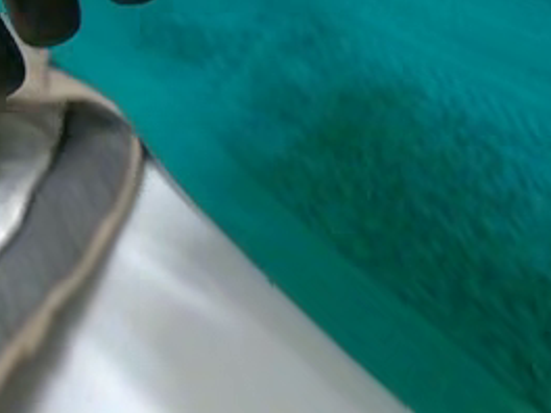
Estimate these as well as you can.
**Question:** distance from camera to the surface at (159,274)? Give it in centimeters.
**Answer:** 23.8 centimeters.

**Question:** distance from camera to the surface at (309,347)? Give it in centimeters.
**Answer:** 19.7 centimeters.

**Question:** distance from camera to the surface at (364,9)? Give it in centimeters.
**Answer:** 25.3 centimeters.

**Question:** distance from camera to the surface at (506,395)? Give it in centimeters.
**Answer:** 16.4 centimeters.

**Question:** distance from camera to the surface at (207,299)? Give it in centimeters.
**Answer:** 22.3 centimeters.

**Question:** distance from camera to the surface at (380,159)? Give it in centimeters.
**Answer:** 21.6 centimeters.

